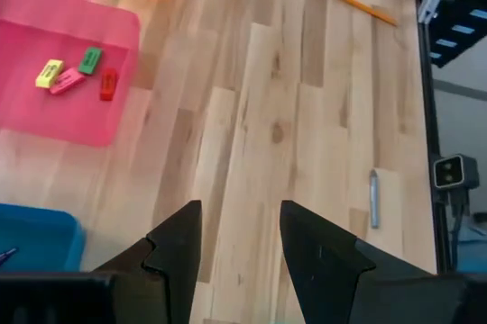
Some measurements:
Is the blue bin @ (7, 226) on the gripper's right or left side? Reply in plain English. Confirmed: left.
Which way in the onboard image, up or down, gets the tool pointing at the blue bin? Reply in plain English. That's a move down.
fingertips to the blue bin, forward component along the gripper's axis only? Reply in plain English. 0.205m more.
